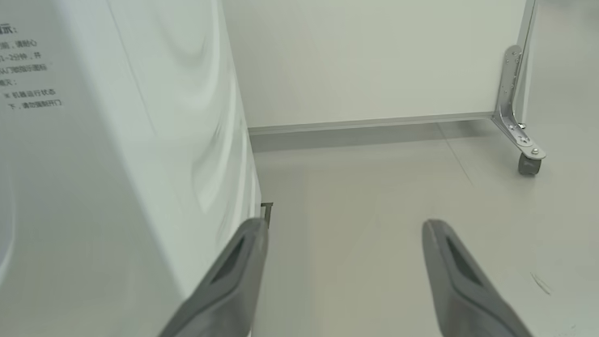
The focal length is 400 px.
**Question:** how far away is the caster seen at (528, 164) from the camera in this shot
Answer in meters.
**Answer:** 0.866 meters

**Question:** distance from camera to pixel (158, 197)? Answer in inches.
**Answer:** 11.8 inches

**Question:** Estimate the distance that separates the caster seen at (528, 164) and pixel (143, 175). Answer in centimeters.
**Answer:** 85.3 centimeters

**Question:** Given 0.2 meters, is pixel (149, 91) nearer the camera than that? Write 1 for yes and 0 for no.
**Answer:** 0

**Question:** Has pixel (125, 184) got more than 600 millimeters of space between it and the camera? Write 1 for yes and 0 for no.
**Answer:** 0

